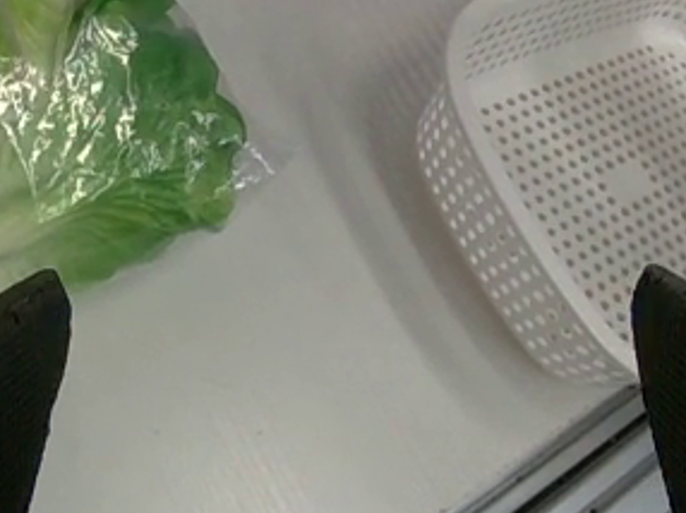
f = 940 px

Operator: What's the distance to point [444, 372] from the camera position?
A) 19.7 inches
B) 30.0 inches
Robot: A
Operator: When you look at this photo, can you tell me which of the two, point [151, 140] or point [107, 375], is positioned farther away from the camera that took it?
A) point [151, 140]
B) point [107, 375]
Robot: B
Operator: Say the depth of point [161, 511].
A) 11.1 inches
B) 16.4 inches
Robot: B
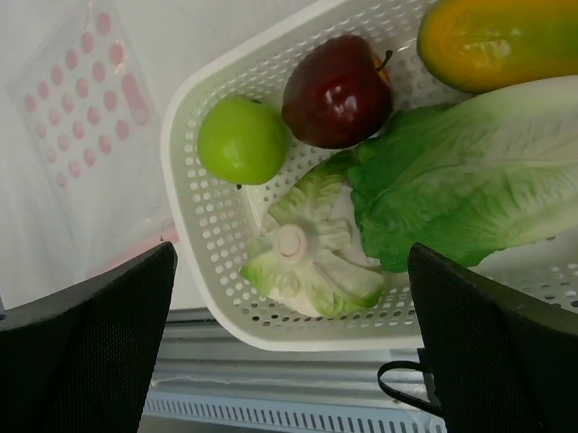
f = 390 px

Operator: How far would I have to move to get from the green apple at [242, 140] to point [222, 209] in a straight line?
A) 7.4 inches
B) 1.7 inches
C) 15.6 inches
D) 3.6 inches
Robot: D
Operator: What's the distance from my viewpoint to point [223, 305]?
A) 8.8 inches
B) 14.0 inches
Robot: B
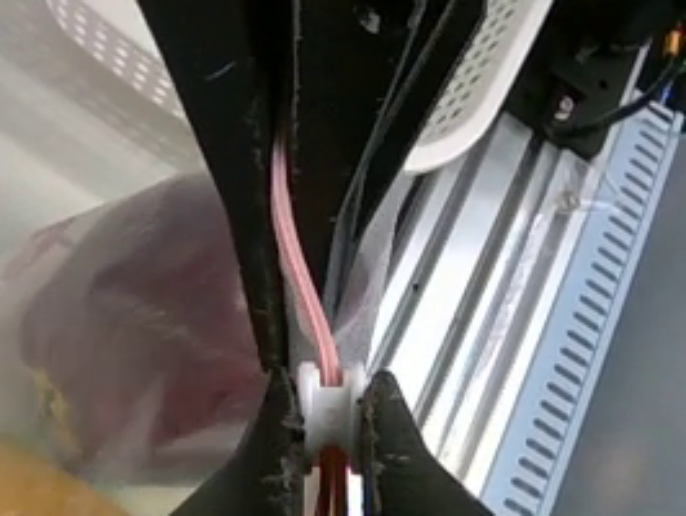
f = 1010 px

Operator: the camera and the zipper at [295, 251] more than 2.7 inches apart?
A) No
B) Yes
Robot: B
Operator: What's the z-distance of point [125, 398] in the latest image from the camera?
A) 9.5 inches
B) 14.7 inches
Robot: A
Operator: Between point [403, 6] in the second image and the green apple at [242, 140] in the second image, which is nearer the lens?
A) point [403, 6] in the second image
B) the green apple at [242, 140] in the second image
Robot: A
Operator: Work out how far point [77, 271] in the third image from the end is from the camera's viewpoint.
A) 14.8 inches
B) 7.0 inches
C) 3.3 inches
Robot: A
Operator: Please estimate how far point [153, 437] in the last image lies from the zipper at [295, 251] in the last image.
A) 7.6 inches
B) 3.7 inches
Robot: B
